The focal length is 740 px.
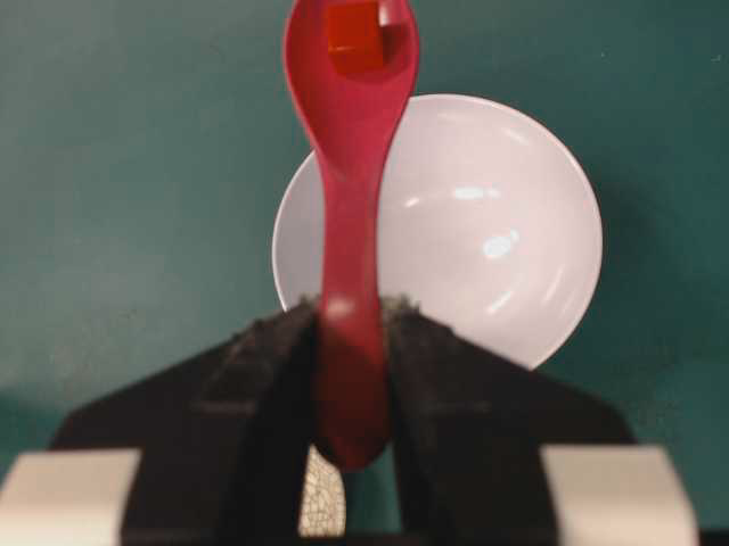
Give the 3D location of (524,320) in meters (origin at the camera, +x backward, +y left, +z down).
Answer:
(-0.373, -0.083, 0.019)

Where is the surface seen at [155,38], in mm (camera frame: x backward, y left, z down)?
(-512, 142, -170)

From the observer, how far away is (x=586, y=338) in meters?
0.39

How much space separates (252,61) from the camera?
490mm

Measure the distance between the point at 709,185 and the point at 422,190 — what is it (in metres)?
0.16

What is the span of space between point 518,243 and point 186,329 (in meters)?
0.20

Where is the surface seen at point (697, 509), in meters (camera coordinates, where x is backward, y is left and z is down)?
(-0.354, -0.162, 0.108)

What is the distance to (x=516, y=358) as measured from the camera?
0.35 meters

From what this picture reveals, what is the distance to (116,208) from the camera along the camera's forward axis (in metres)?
0.47

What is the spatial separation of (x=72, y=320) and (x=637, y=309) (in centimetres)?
32.7

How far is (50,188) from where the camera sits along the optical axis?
0.49 meters

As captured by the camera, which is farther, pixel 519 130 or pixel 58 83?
pixel 58 83

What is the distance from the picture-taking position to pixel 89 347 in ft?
1.45

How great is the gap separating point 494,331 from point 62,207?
290mm

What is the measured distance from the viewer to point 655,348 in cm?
38.3

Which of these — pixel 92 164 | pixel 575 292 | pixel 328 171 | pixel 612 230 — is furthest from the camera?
pixel 92 164

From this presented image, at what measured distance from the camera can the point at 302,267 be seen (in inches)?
14.85

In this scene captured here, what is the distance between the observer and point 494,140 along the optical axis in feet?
1.25

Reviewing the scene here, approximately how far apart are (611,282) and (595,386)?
0.06 m

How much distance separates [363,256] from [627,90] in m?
0.34

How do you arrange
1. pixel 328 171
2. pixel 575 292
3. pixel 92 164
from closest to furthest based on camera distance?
pixel 328 171 → pixel 575 292 → pixel 92 164

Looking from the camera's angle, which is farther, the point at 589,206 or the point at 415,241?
the point at 415,241

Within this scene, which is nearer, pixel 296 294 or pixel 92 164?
pixel 296 294
